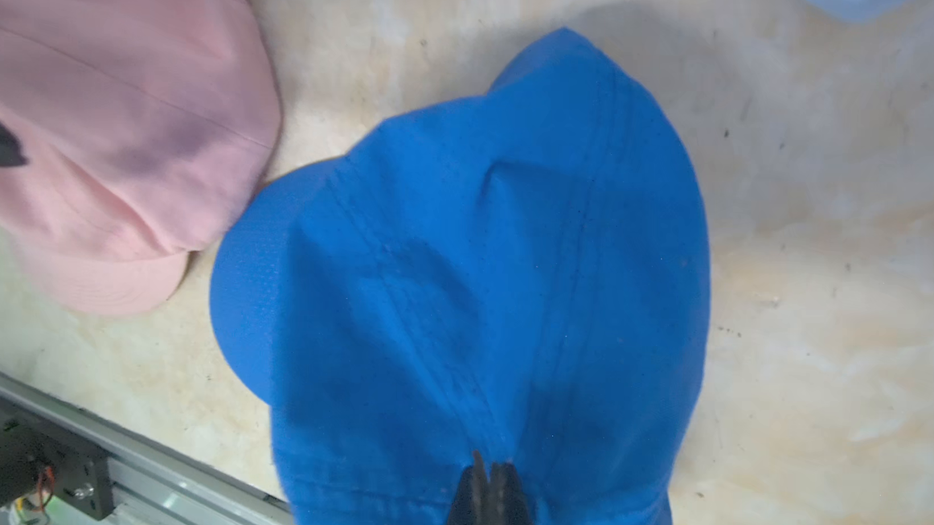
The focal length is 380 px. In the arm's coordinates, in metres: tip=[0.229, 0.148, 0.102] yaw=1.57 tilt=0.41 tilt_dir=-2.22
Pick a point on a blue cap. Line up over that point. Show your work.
Blue cap: at (459, 285)
Going straight down, the gripper lands at: (494, 464)
Gap right in the picture ≈ -0.015 m
Gap up in the picture ≈ 0.039 m
Picture right, in the arm's axes = (cos(yaw), sin(yaw)) = (cos(1.57), sin(1.57)) = (0.001, 1.000)
Picture up, in the arm's axes = (-sin(yaw), cos(yaw)) = (-1.000, 0.001)
Move = gap right × picture right + gap up × picture up = -0.015 × (0.001, 1.000) + 0.039 × (-1.000, 0.001) = (-0.039, -0.015) m
New position = tip + move = (0.229, 0.148) + (-0.039, -0.015) = (0.190, 0.133) m
Length of the move = √((-0.039)² + (-0.015)²) = 0.042 m
Lined up before moving (within 0.02 m)? 0.042 ≥ 0.02, so no
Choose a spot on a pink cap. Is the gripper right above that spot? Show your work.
Pink cap: at (106, 50)
Going straight down, the gripper lands at: (494, 464)
Gap right in the picture ≈ -0.169 m
Gap up in the picture ≈ 0.110 m
Picture right, in the arm's axes = (cos(yaw), sin(yaw)) = (cos(1.57), sin(1.57)) = (0.001, 1.000)
Picture up, in the arm's axes = (-sin(yaw), cos(yaw)) = (-1.000, 0.001)
Move = gap right × picture right + gap up × picture up = -0.169 × (0.001, 1.000) + 0.110 × (-1.000, 0.001) = (-0.110, -0.169) m
New position = tip + move = (0.229, 0.148) + (-0.110, -0.169) = (0.119, -0.021) m
Length of the move = √((-0.110)² + (-0.169)²) = 0.202 m
Lined up (within 0.02 m)? 0.202 ≥ 0.02, so no
